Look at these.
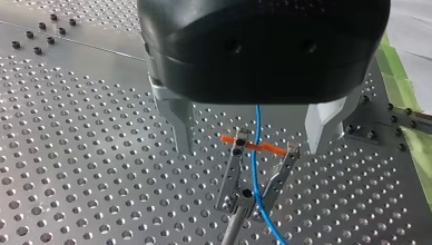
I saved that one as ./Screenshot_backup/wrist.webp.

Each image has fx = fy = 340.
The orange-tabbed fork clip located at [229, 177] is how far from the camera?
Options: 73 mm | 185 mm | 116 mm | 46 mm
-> 185 mm
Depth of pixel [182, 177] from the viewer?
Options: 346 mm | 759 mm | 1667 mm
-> 346 mm
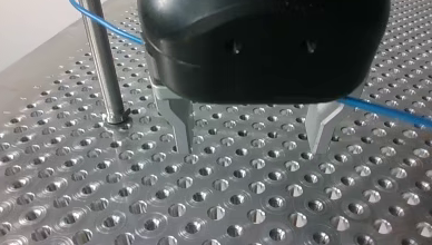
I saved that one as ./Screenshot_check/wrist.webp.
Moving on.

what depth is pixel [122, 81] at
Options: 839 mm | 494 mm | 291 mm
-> 291 mm
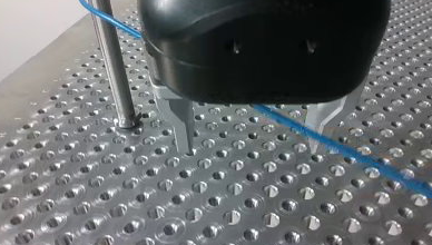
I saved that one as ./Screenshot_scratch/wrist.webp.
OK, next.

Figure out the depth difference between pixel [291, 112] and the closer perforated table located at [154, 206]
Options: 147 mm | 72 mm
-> 72 mm
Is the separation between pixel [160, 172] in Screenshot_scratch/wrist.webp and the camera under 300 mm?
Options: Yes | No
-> Yes
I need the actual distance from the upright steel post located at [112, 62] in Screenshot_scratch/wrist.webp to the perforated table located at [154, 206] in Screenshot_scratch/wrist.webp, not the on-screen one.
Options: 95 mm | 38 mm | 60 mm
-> 95 mm
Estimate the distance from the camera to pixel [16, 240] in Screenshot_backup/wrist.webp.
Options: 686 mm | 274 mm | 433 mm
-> 274 mm
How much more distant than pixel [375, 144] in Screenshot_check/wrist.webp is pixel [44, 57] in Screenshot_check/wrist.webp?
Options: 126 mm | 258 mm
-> 126 mm
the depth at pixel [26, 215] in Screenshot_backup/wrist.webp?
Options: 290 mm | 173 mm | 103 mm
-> 290 mm
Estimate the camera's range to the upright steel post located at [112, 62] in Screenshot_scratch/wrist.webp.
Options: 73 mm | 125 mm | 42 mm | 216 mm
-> 216 mm
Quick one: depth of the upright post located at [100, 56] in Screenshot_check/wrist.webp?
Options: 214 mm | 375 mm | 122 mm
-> 214 mm
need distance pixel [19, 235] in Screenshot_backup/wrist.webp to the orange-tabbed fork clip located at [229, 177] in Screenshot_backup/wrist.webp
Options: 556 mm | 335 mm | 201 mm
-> 201 mm
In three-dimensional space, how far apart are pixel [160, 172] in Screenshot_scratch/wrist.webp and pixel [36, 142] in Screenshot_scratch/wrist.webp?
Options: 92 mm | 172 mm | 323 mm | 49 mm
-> 92 mm
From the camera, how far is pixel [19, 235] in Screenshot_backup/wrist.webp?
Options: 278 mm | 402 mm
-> 278 mm
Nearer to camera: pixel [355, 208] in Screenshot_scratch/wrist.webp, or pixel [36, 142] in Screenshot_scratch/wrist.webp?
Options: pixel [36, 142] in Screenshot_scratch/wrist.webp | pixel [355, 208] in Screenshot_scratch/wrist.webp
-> pixel [355, 208] in Screenshot_scratch/wrist.webp
